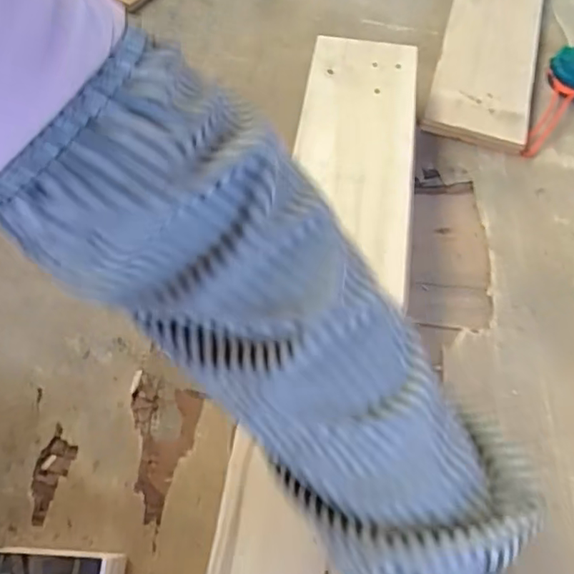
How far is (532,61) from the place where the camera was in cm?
63.5

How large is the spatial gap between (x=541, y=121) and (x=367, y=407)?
0.516 metres

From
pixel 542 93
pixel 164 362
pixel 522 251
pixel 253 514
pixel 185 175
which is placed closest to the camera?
pixel 185 175

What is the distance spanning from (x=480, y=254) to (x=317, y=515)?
367 mm

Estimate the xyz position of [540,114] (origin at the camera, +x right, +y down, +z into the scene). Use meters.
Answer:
(0.299, -0.206, 0.624)

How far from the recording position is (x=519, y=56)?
24.92 inches

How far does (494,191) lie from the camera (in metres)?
0.600

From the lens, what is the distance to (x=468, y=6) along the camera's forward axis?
674 millimetres

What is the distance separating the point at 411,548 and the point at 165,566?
0.856 ft

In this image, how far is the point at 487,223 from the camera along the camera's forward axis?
0.588 meters

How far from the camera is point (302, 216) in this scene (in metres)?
0.222

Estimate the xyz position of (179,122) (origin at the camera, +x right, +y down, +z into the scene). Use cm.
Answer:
(-3.8, -5.9, 18.2)

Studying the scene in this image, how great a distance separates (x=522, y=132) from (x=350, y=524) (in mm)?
496

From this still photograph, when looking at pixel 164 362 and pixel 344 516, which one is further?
pixel 164 362

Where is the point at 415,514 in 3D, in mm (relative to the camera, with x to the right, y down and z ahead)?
(60, 104, 275)

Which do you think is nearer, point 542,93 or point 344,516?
point 344,516

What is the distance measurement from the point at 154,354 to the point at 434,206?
334mm

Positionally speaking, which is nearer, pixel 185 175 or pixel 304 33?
pixel 185 175

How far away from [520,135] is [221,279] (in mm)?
517

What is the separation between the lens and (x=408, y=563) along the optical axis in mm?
275

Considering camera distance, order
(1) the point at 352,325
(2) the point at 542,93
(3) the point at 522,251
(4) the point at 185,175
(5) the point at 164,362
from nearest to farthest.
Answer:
1. (4) the point at 185,175
2. (1) the point at 352,325
3. (5) the point at 164,362
4. (3) the point at 522,251
5. (2) the point at 542,93

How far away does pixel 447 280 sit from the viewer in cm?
56.1

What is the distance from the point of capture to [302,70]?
2.174 feet
